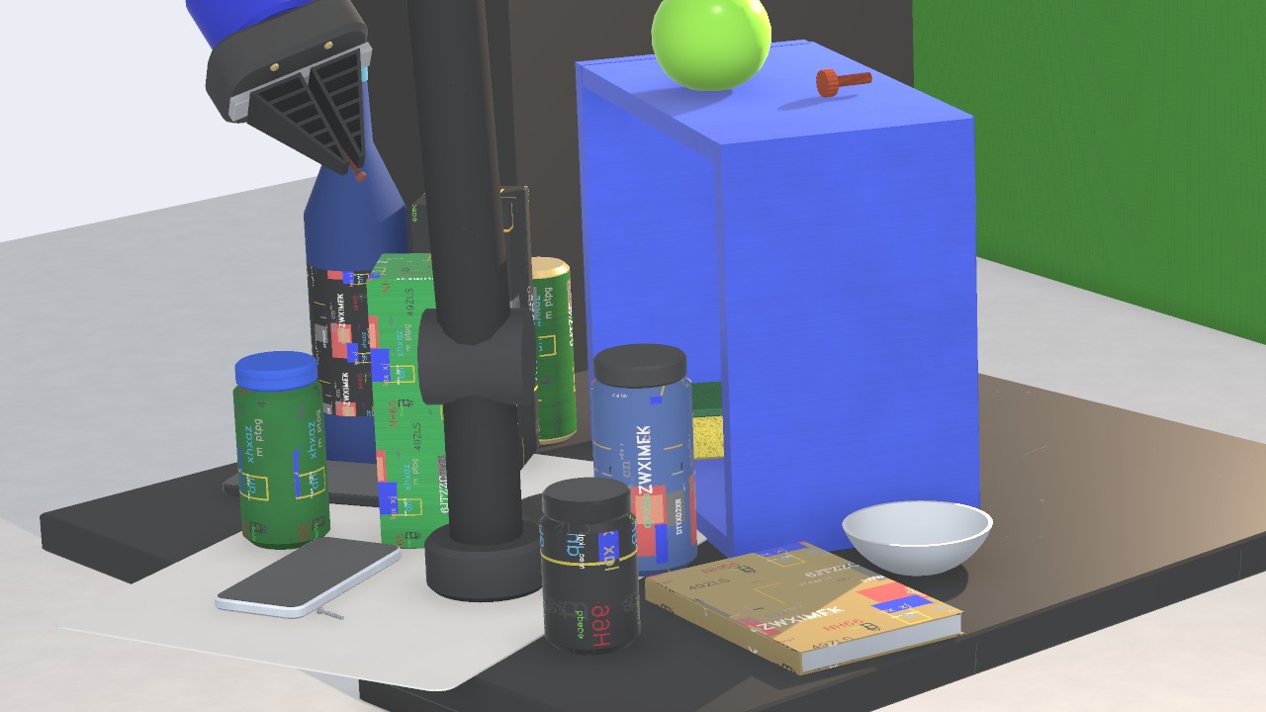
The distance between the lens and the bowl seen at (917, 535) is 2.61 m.
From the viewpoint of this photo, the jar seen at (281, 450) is 2.64 m away.
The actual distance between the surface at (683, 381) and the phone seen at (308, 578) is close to 0.28 m.
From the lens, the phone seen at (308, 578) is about 2.57 m away.
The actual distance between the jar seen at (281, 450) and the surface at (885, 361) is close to 0.42 m.
